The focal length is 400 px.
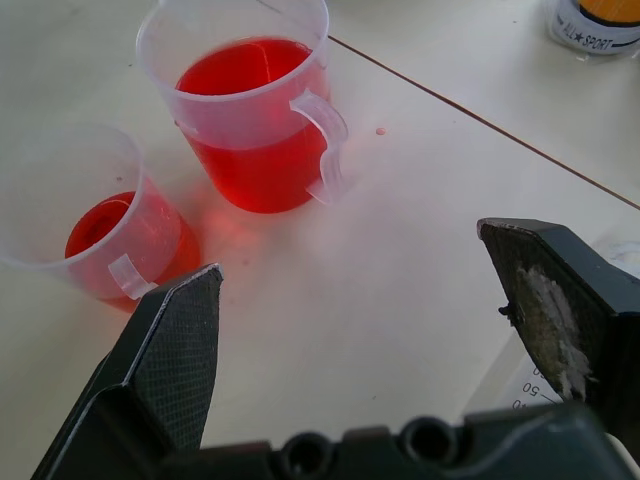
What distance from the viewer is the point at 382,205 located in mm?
244

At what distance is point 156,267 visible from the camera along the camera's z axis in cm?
19.5

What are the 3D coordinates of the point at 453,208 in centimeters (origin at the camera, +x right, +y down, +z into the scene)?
(8.4, -1.9, 24.0)

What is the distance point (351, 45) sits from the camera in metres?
0.309

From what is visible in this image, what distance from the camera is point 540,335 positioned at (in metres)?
0.077

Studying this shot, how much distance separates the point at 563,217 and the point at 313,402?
0.179 m

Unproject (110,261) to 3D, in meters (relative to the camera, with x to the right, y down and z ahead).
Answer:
(-0.089, 0.009, 0.170)

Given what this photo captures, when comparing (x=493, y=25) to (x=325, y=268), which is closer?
(x=325, y=268)

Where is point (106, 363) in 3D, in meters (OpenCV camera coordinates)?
(-0.033, 0.019, 0.062)

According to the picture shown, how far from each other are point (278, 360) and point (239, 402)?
2.8 centimetres

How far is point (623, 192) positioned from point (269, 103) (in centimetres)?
22.3

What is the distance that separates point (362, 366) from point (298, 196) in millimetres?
103

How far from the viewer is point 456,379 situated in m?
0.200

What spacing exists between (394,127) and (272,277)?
0.438ft

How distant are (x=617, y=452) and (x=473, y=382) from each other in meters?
0.171

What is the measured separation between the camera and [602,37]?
0.265 m

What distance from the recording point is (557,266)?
0.068m

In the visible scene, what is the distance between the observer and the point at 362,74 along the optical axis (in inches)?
11.58

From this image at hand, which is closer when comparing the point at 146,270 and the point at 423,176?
the point at 146,270

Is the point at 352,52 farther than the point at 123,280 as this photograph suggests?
Yes

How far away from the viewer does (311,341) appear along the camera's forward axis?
211 mm
